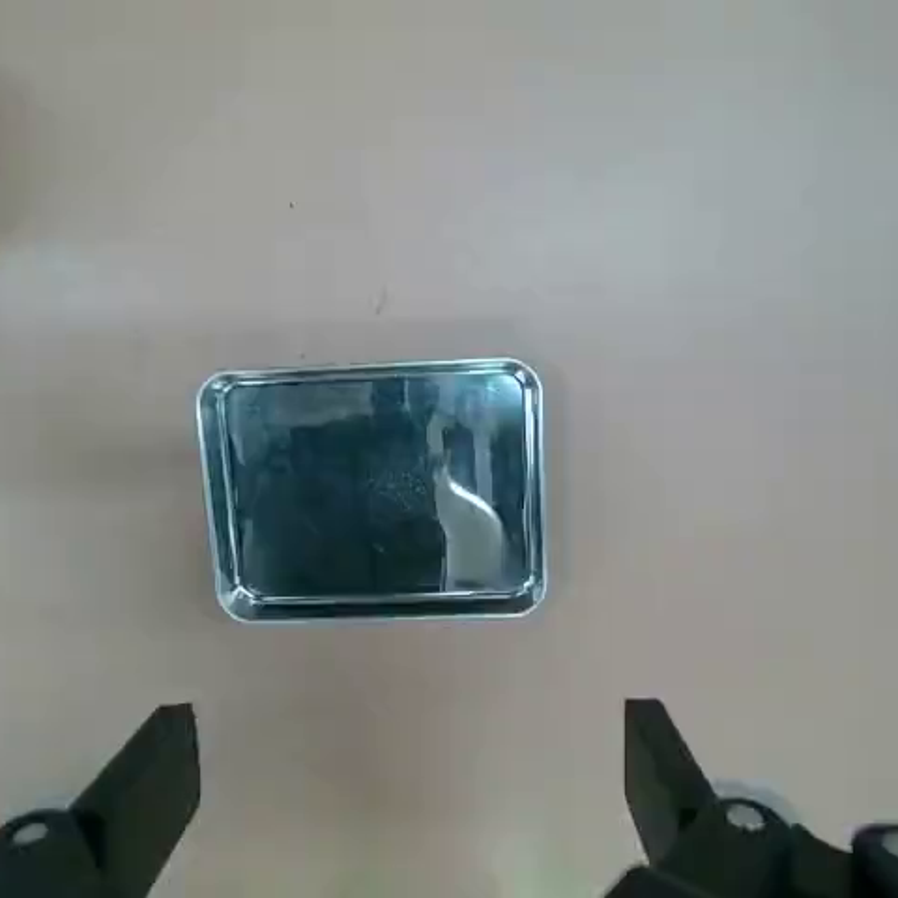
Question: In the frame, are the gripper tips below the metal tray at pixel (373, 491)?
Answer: Yes.

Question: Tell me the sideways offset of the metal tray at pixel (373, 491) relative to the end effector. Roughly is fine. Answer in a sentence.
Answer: To line the gripper up with the metal tray at pixel (373, 491), it needs to move 2 in to the left.

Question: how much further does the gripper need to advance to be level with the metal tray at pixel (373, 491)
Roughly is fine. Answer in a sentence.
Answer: The forward distance from the fingertips along the gripper's pointing direction to the metal tray at pixel (373, 491) is 17 in.

